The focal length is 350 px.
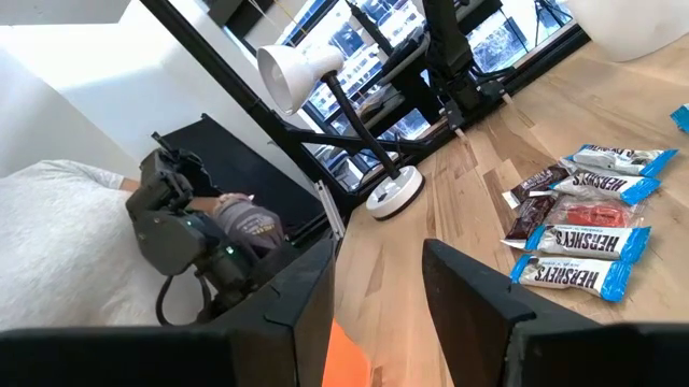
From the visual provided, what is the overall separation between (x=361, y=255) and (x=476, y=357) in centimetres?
55.3

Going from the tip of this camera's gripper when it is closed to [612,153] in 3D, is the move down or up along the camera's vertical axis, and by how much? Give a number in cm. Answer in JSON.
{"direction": "up", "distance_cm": 6.0}

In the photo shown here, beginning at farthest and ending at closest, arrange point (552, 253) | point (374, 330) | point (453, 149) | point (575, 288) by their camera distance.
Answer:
1. point (453, 149)
2. point (374, 330)
3. point (552, 253)
4. point (575, 288)

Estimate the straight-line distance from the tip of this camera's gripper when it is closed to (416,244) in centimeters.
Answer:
41.5

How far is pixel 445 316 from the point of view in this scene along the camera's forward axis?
8.8 centimetres

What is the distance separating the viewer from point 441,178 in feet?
2.037

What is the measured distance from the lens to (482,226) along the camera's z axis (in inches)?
16.89

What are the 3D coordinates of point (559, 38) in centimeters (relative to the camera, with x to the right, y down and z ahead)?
(40.4, -30.6, 67.7)

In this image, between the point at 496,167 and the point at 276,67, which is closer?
the point at 496,167

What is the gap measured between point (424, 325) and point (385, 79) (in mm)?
964

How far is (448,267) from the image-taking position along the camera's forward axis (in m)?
0.085

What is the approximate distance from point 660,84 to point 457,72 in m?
0.320

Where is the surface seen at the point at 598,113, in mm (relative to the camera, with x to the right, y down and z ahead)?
(306, -102, 432)

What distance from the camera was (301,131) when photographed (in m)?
0.790

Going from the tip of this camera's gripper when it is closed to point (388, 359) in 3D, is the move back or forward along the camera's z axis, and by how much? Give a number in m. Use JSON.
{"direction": "forward", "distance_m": 0.263}

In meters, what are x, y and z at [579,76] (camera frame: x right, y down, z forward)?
(0.351, -0.183, 0.536)

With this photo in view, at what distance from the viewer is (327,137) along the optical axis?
796mm

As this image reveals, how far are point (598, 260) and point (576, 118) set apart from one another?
0.263 metres

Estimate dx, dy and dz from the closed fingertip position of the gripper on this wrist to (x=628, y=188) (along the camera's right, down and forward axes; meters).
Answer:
(0.225, -0.024, 0.187)

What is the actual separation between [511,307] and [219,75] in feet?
2.529

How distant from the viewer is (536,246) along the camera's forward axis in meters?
0.323

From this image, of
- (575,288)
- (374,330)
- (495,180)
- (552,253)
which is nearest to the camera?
(575,288)

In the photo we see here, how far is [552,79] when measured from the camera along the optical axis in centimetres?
59.8

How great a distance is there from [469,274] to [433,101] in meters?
1.152

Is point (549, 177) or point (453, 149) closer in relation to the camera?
point (549, 177)

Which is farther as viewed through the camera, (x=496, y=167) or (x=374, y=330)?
(x=496, y=167)

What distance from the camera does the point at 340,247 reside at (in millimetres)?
726
